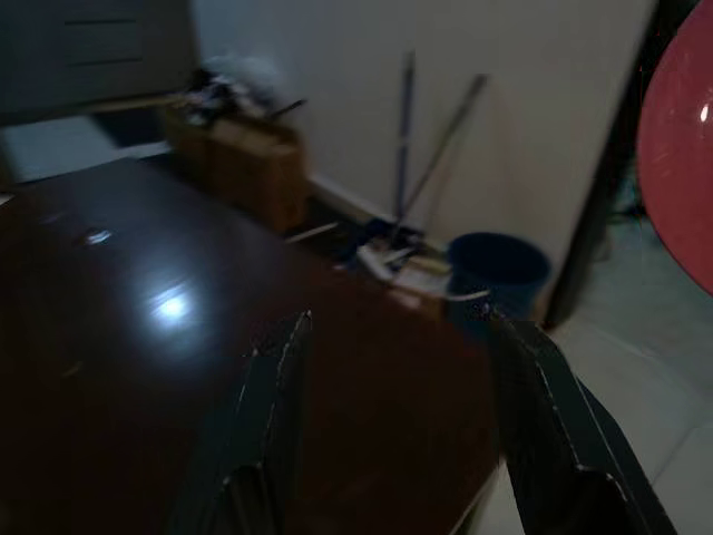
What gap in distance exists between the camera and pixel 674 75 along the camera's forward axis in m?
0.219

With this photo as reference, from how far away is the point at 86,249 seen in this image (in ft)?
1.667

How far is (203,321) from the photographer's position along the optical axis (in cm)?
40.8

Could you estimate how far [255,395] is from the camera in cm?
7.7

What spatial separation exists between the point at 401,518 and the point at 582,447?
8.91 inches

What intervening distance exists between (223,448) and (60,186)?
76.7 cm

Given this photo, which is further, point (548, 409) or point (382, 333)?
point (382, 333)

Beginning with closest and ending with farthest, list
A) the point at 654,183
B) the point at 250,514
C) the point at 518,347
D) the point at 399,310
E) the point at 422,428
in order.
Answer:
the point at 250,514, the point at 518,347, the point at 654,183, the point at 422,428, the point at 399,310

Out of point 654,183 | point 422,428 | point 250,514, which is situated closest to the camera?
point 250,514

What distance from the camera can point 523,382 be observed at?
85 millimetres

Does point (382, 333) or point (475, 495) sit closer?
point (475, 495)

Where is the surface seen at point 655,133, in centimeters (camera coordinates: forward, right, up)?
(22.1, 14.5, 6.5)

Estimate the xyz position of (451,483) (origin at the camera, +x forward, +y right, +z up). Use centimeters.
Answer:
(27.9, 5.7, -13.4)

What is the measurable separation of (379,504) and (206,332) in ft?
0.690

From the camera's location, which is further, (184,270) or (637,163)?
(184,270)

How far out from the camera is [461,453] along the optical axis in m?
0.297

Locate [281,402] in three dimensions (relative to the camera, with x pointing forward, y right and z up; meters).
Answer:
(0.078, -0.013, -0.023)

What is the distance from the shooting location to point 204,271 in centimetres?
47.2

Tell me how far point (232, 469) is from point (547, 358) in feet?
0.188

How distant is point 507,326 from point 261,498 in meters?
0.058

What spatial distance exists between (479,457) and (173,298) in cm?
30.7

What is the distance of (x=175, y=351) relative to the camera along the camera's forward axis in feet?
1.236

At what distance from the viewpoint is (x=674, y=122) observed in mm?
222
